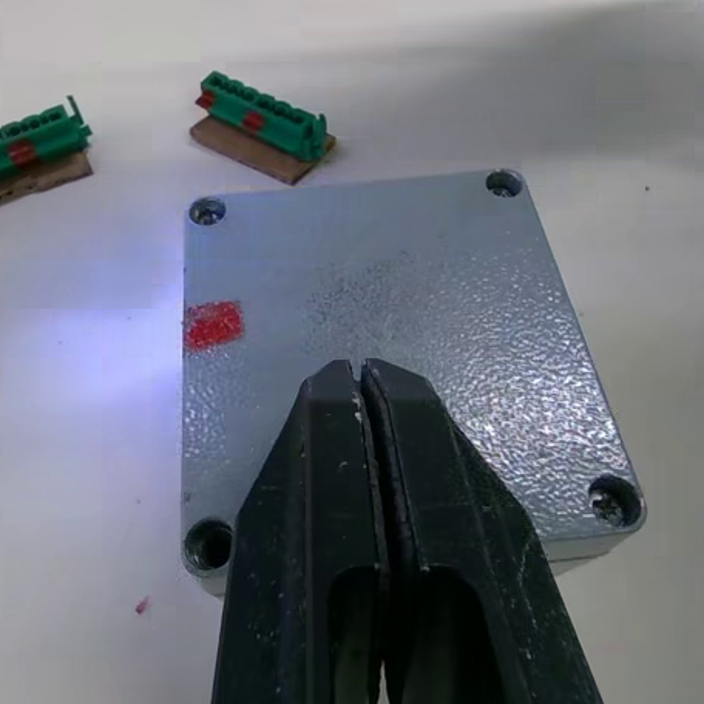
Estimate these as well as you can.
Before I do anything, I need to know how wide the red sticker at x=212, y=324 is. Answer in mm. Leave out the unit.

11

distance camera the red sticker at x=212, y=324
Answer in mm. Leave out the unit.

111

